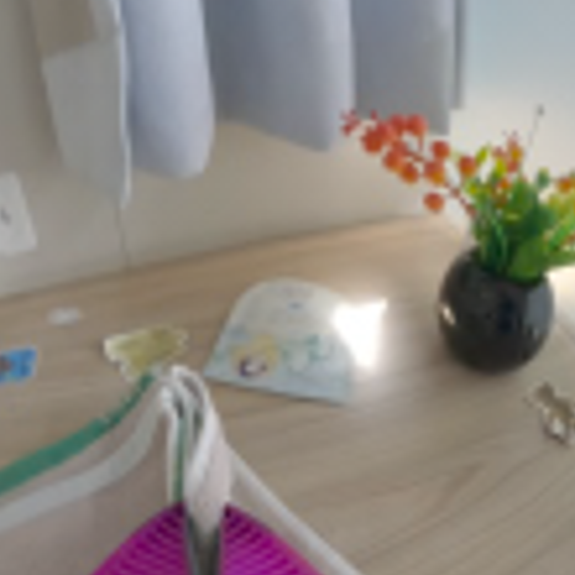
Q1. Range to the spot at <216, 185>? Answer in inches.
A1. Roughly 18.7 in.

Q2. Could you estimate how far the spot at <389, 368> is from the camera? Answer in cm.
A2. The depth is 36.3 cm.

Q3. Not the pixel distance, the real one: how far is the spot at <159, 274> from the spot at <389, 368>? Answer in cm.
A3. ~25.7 cm

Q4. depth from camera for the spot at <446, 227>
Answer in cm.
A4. 57.9 cm, roughly.

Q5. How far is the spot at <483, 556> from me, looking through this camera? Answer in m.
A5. I'd say 0.227 m.

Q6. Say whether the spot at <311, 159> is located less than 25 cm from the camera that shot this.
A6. no

